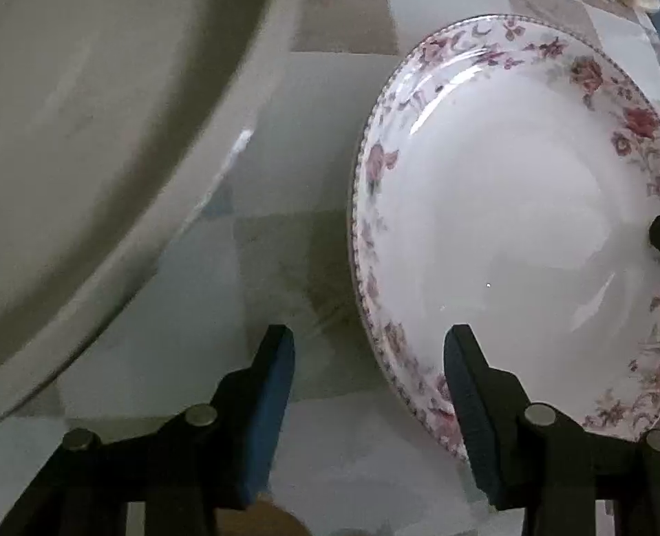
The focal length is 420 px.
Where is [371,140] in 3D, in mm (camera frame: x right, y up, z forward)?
(12, 36, 116)

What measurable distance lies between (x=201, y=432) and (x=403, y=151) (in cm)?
10.7

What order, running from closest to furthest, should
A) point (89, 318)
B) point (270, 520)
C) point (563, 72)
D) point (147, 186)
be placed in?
1. point (89, 318)
2. point (147, 186)
3. point (270, 520)
4. point (563, 72)

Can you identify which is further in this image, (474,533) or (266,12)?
(474,533)

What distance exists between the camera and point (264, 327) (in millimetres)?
133

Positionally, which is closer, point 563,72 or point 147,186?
point 147,186

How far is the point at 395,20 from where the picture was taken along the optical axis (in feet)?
0.505

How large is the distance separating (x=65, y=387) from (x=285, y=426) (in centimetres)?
7.6

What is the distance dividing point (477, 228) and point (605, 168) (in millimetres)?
81

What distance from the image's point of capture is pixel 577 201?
0.159 m

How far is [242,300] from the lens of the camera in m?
0.133

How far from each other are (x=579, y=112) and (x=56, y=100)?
0.674 feet

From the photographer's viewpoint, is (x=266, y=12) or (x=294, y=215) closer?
(x=266, y=12)

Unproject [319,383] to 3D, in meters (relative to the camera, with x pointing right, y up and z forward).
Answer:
(-0.004, -0.038, 0.135)

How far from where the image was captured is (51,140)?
0.327ft

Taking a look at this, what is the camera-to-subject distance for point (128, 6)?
10.4 centimetres

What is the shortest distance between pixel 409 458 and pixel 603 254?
4.75 inches

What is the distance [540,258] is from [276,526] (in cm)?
14.1

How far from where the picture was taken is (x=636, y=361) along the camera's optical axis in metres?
0.150

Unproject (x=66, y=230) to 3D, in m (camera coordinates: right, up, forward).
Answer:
(-0.068, 0.008, 0.094)

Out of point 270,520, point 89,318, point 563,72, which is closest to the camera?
point 89,318

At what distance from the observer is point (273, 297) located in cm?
13.5

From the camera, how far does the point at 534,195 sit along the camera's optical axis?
0.508 ft
